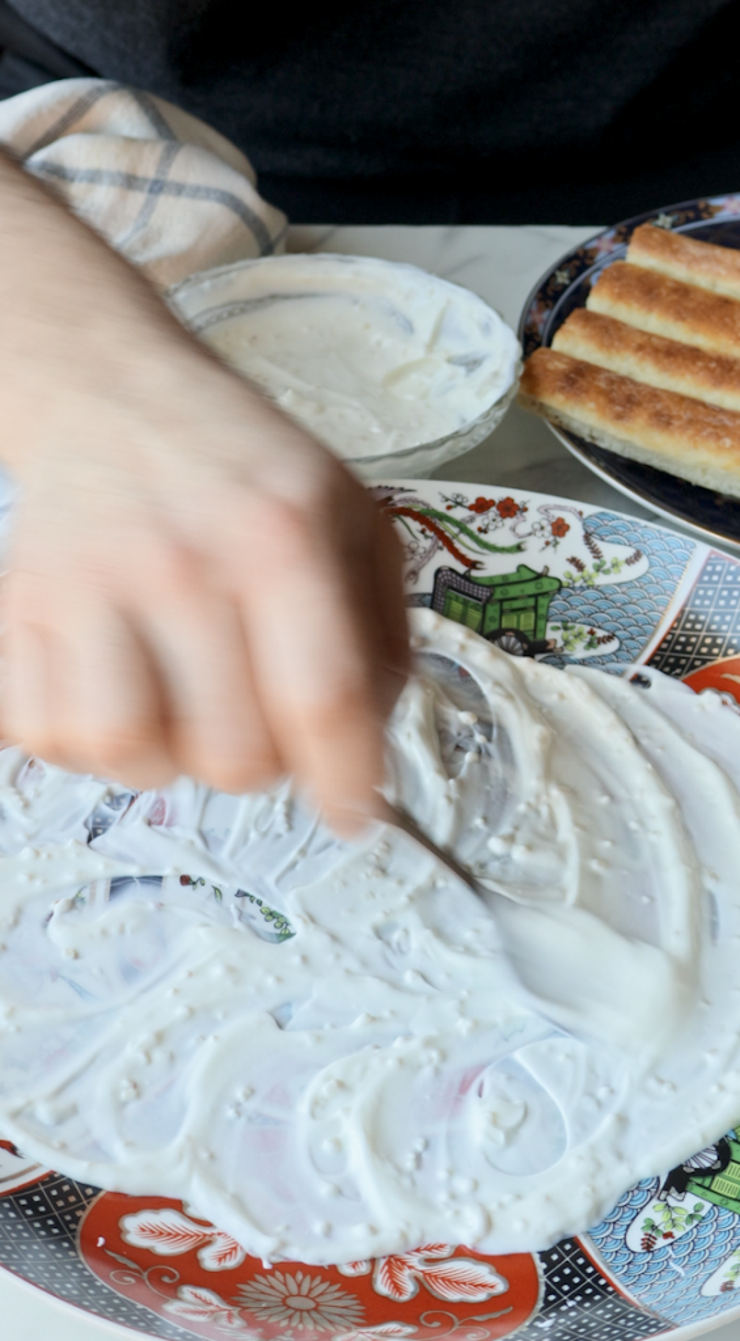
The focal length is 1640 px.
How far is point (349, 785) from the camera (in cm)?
32.3
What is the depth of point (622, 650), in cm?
54.7
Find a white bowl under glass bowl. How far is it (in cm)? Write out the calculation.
Position in the image: (360, 354)
Edge pixels: (173, 287), (506, 405)
Size in the image = √((506 - 173)² + (405 - 287)²) = 353 px
Actual size ≈ 14.0 cm
Distance = focal length × actual size / size in the image = 1640 × 14.0 / 353 = 65.0 cm
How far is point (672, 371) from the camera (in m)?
0.642
